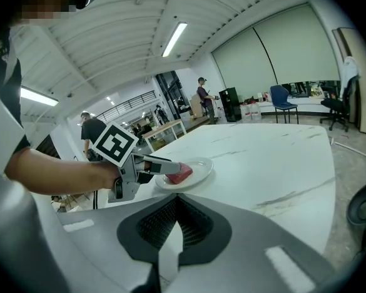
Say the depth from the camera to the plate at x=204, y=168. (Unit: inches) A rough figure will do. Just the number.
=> 10
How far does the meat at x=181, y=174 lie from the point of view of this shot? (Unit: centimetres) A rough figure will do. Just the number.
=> 24
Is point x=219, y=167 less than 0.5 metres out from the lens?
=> yes
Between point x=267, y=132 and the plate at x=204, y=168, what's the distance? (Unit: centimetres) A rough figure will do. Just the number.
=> 27
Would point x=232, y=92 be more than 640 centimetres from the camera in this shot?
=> no
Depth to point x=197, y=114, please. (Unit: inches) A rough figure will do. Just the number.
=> 193
